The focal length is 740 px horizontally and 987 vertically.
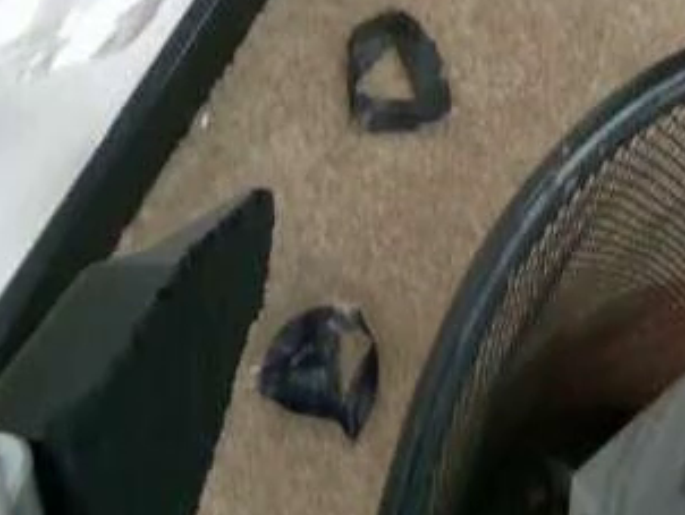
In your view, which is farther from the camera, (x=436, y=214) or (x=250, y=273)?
(x=436, y=214)

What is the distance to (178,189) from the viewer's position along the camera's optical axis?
1.456 ft

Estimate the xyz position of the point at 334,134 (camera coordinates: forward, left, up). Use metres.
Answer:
(0.442, 0.002, 0.054)

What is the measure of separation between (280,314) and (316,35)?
132 mm

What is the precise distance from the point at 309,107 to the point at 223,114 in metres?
0.050

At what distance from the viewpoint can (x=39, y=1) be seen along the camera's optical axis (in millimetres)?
234

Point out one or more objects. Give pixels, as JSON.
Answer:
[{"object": "trash bin", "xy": [670, 159]}]

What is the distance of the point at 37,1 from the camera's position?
234 mm

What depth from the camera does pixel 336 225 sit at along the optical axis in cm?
42.9

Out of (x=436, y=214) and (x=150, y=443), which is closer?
(x=150, y=443)

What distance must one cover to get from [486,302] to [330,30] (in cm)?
32.3

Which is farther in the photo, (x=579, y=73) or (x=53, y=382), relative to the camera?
(x=579, y=73)

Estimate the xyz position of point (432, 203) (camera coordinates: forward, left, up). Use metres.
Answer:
(0.427, -0.054, 0.024)

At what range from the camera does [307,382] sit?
0.406 meters

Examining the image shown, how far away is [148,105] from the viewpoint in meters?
0.414

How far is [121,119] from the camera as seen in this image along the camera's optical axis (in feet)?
1.326

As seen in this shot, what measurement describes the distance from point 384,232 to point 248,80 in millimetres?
109

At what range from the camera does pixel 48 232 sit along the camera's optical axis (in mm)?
394
